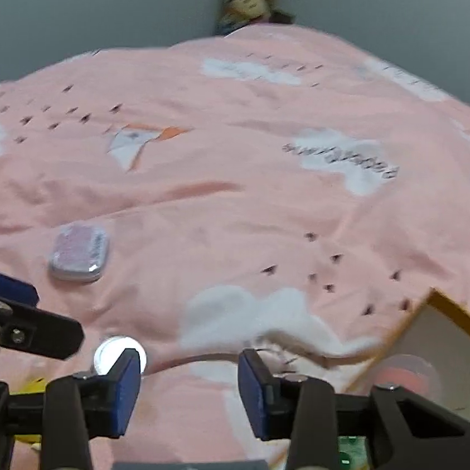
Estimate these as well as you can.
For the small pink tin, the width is 5.0 cm.
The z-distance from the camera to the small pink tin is 36.3 cm.
